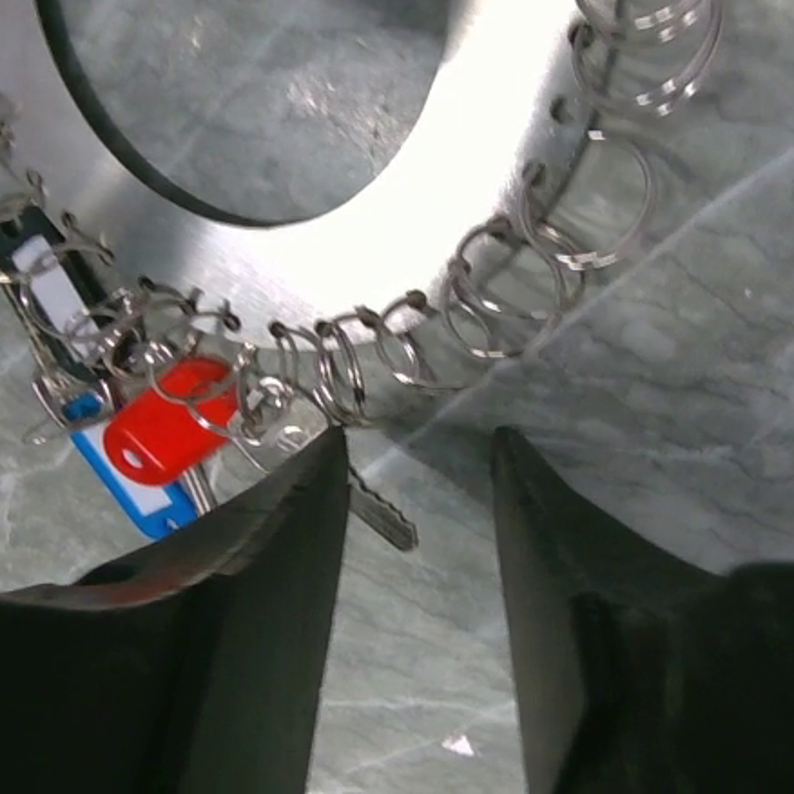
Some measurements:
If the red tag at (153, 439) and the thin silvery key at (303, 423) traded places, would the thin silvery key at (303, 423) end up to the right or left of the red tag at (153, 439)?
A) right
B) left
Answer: B
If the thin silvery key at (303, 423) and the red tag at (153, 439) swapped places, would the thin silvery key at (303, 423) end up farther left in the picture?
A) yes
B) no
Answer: A
